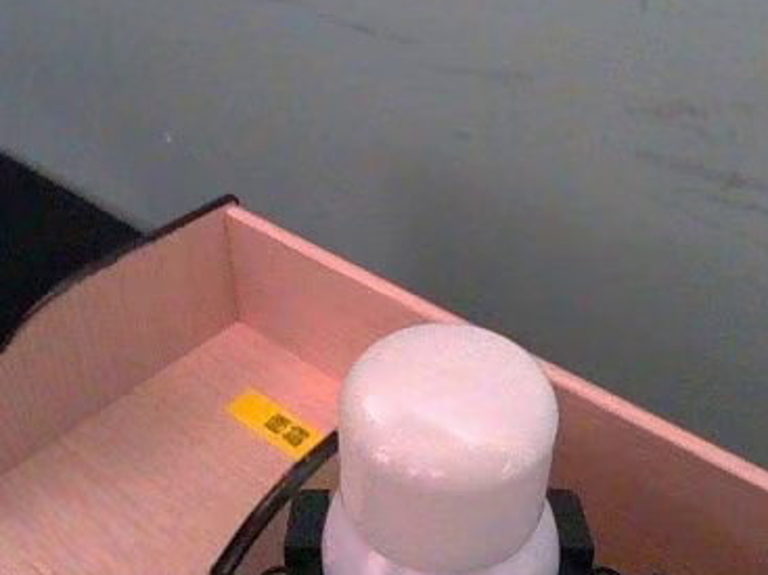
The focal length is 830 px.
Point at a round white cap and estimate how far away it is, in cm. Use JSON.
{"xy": [446, 427], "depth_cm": 11.7}
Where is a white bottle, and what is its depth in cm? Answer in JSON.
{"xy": [440, 542], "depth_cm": 12.1}
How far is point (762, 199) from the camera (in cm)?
26.9
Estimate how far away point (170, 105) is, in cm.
46.2
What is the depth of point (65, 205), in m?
0.568
